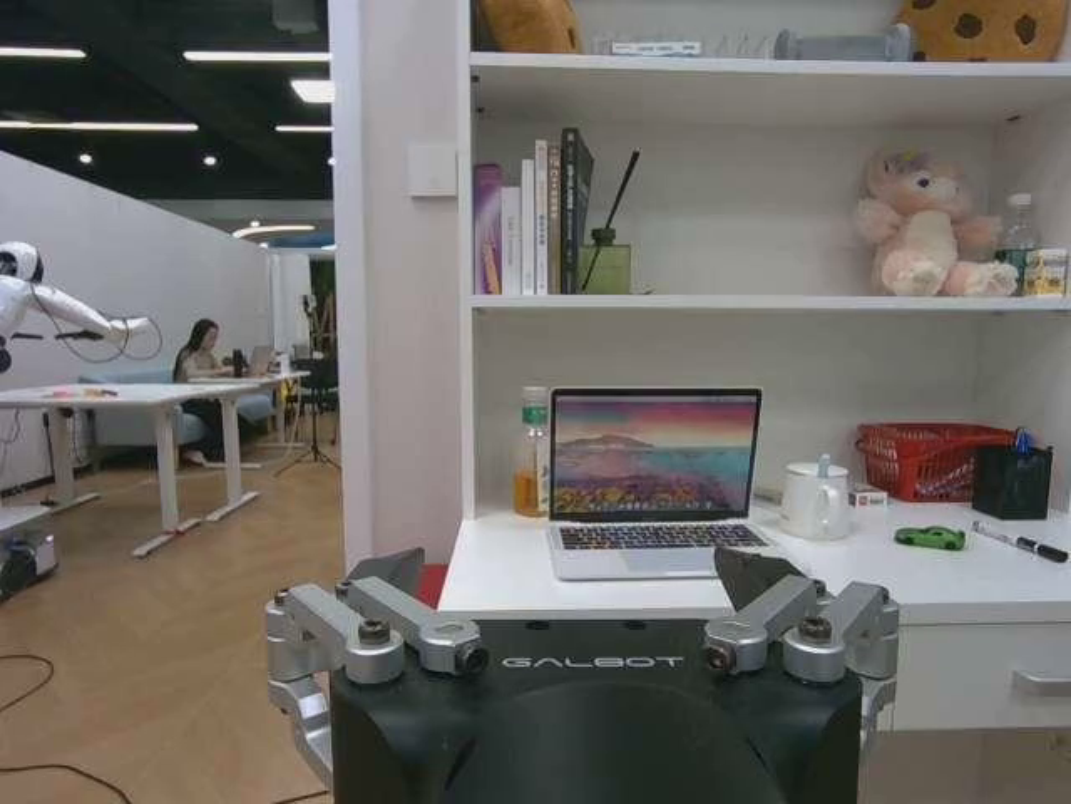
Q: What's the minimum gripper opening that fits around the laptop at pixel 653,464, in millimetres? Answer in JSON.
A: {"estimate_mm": 296}
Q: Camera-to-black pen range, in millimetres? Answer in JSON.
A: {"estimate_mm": 843}
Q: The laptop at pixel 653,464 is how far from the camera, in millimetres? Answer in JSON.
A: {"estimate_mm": 951}
